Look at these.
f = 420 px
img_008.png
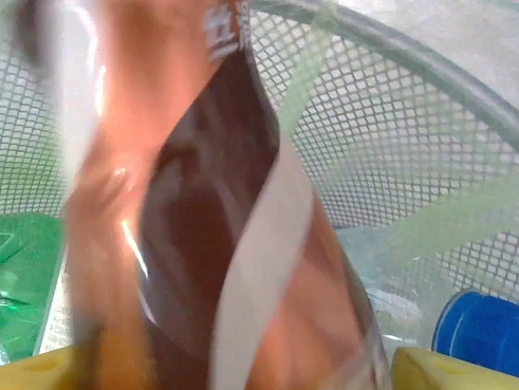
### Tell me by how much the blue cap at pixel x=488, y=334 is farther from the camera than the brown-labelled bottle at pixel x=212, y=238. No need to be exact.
5 cm

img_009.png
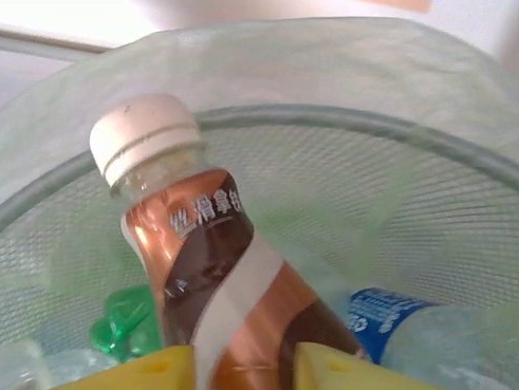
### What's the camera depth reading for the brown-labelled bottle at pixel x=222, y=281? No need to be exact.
10 cm

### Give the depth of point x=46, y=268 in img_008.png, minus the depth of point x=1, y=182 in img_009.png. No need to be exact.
2 cm

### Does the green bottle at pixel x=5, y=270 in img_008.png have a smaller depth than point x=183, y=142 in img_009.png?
no

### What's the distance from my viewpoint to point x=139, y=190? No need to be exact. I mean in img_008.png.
6 cm

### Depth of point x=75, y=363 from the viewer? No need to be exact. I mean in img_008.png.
7 cm

